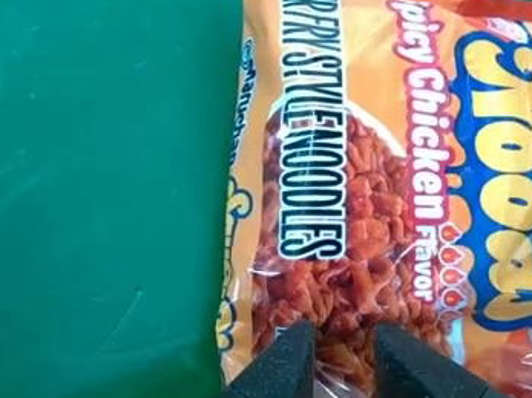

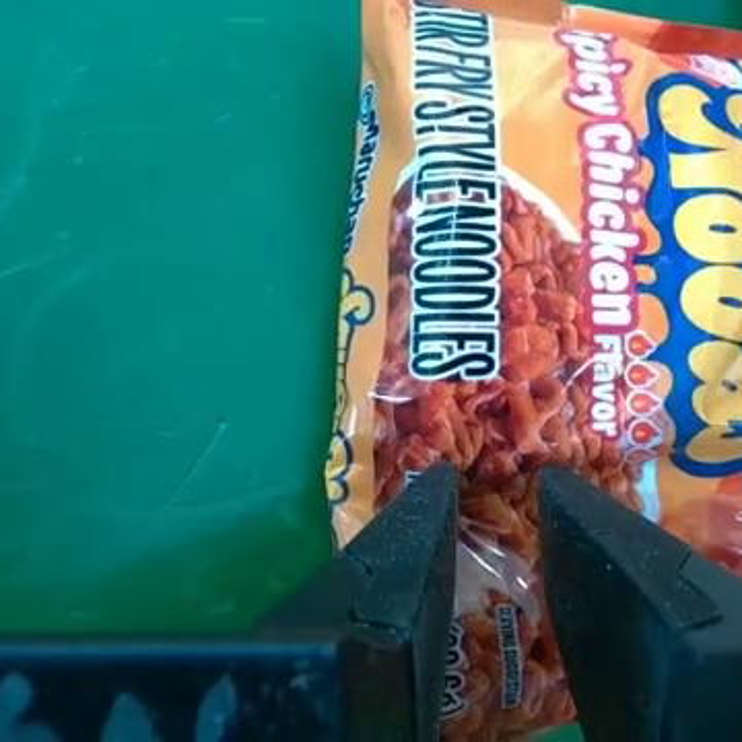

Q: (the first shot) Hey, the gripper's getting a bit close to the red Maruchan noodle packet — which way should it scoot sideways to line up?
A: Right.
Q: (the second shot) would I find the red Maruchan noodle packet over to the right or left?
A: Right.
